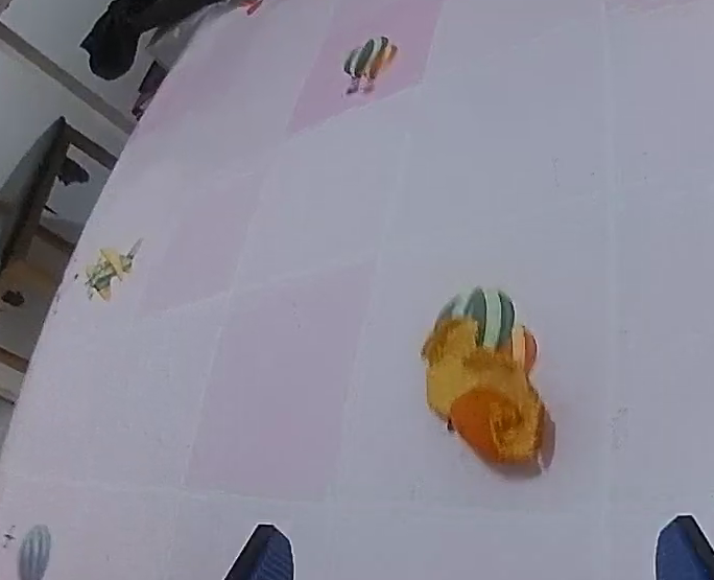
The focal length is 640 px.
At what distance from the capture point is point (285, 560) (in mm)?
112

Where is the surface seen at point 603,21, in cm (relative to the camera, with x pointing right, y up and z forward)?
(10.0, 11.8, 24.5)

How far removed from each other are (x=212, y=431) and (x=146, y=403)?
0.065 metres

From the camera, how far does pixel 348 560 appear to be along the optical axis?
0.190m

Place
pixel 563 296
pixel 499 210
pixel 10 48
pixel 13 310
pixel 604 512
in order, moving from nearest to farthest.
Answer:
pixel 604 512 < pixel 563 296 < pixel 499 210 < pixel 10 48 < pixel 13 310

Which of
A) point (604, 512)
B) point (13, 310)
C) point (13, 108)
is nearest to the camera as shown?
point (604, 512)

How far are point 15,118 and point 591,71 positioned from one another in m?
1.530

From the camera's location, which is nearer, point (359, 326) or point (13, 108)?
point (359, 326)

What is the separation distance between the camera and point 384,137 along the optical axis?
29.5cm

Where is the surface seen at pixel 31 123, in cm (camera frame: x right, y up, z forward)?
(-81.4, 42.5, 141.6)

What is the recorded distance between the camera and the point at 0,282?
42.14 inches

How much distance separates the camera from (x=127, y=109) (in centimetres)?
132.9

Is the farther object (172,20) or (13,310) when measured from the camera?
(13,310)

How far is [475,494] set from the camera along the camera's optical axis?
17.4 centimetres

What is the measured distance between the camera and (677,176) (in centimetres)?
18.4

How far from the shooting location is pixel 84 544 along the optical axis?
0.294 m

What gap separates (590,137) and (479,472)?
0.409ft

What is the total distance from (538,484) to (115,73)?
3.896 ft

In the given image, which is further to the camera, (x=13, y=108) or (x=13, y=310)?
(x=13, y=108)

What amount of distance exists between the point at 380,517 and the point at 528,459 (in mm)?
53

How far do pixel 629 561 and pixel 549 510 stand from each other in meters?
0.027

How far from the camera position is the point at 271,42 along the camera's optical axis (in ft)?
1.527

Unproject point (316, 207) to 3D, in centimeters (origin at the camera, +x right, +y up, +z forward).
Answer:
(-1.9, 3.8, 29.9)
